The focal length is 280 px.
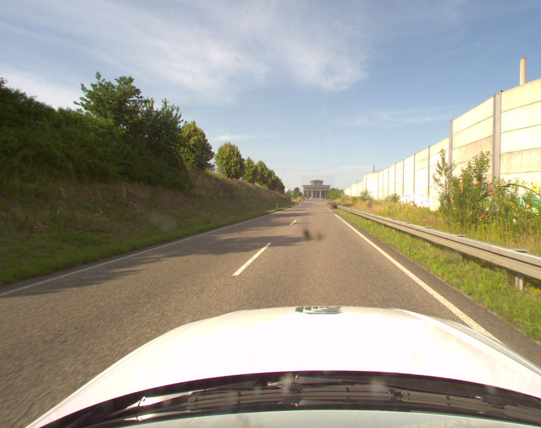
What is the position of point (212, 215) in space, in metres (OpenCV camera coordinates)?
(-4.60, 0.07, 24.60)

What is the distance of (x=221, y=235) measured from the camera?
13.2m

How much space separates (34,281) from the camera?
639cm

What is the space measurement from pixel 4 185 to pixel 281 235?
10.3 meters

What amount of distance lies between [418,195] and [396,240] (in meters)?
24.2

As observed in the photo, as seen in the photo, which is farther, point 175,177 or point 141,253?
point 175,177

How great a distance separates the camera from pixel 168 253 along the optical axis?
8.83m

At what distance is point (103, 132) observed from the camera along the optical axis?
59.7 feet

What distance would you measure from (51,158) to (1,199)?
3474 millimetres

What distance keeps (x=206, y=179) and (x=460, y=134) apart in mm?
29384

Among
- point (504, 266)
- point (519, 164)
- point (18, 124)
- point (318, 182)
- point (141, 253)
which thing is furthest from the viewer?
point (318, 182)

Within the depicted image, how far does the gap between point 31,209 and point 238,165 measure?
4005 cm

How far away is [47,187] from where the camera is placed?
13.4 meters

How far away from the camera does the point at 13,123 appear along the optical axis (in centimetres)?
1458

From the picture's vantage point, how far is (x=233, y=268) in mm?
6510

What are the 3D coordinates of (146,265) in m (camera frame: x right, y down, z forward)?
(-2.88, 1.20, 7.39)

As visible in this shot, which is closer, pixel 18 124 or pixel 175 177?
pixel 18 124

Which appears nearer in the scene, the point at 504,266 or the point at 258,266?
the point at 504,266

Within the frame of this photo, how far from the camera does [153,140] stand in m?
23.4

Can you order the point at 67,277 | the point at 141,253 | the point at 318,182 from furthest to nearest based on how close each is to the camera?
1. the point at 318,182
2. the point at 141,253
3. the point at 67,277

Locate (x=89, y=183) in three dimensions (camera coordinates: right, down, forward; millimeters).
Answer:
(-9623, -1709, 16980)

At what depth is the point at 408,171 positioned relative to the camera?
3386 cm

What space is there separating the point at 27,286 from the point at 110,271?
1.28 m
